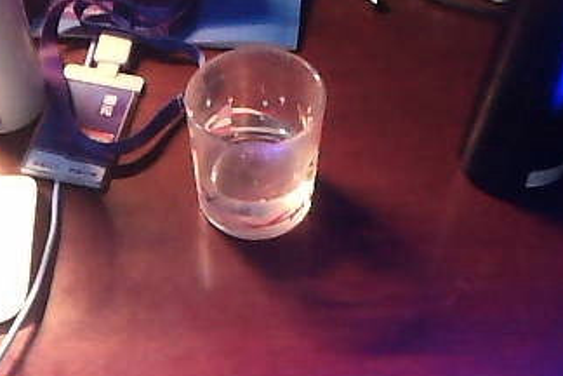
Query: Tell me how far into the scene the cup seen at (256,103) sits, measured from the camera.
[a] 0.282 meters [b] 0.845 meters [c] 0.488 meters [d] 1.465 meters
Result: c
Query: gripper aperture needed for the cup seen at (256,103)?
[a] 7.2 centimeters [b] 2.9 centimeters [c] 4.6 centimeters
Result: a
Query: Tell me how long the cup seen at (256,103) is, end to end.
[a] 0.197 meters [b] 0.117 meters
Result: b
